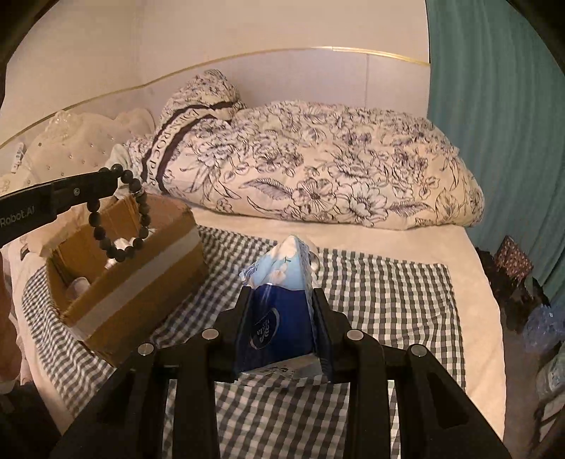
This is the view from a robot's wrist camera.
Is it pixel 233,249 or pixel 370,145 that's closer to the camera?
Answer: I'd say pixel 233,249.
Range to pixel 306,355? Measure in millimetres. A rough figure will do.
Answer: 82 mm from the camera.
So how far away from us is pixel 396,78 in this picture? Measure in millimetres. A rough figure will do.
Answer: Somewhere near 758 mm.
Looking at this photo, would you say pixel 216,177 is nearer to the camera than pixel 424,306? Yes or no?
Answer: no
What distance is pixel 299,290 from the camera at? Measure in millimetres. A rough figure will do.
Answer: The depth is 103 mm.
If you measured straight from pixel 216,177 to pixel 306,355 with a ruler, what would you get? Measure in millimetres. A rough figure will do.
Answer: I get 533 mm.
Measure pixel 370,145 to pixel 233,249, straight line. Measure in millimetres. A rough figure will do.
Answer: Estimated: 471 mm.
